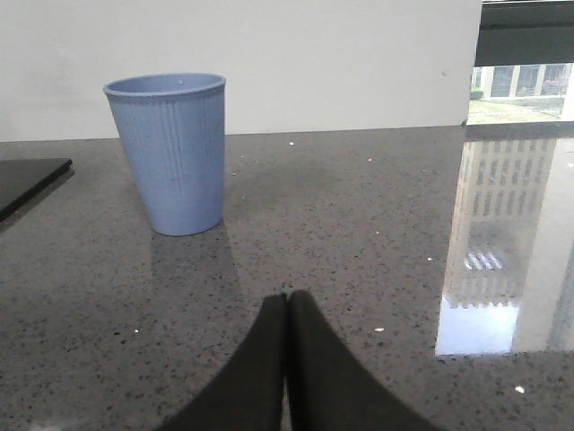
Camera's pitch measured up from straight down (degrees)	64°
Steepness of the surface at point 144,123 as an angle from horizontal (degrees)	82°
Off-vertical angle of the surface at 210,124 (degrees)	7°
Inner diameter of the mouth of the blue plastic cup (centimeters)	7.7 centimetres
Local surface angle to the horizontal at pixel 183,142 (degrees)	82°
